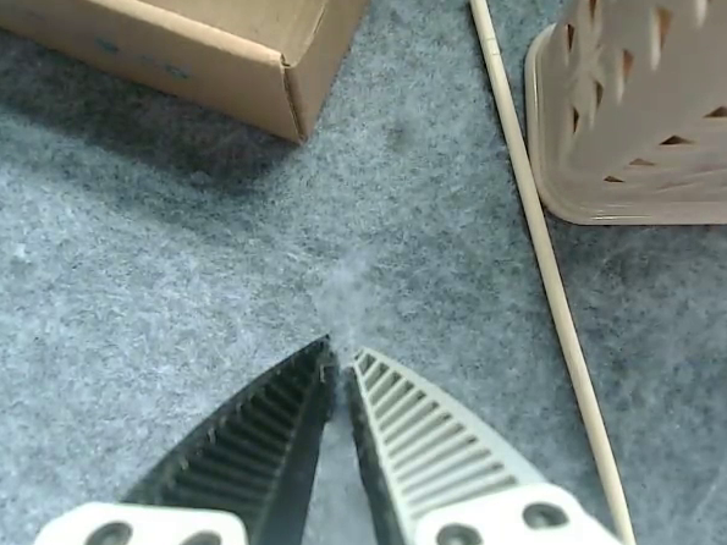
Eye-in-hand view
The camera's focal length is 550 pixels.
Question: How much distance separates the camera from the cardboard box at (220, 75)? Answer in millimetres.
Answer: 155 mm

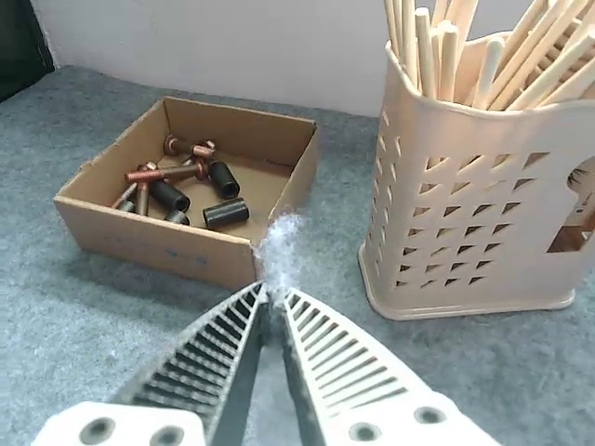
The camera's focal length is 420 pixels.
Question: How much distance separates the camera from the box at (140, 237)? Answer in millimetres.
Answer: 290 mm

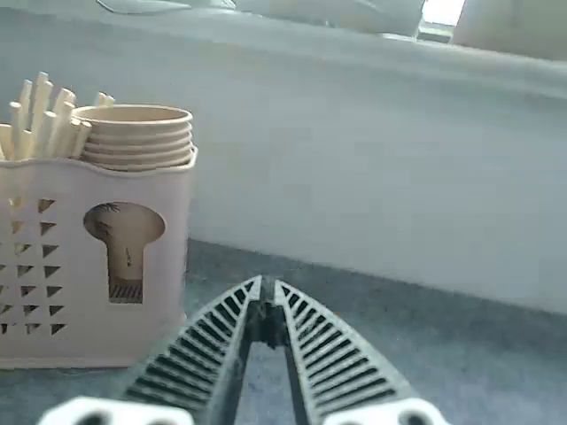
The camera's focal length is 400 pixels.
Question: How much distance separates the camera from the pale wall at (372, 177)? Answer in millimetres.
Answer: 447 mm

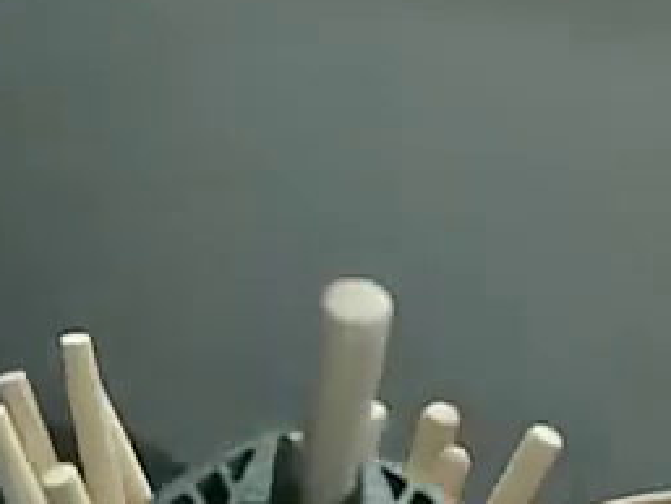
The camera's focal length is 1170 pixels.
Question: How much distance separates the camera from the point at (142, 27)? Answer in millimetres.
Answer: 426 mm

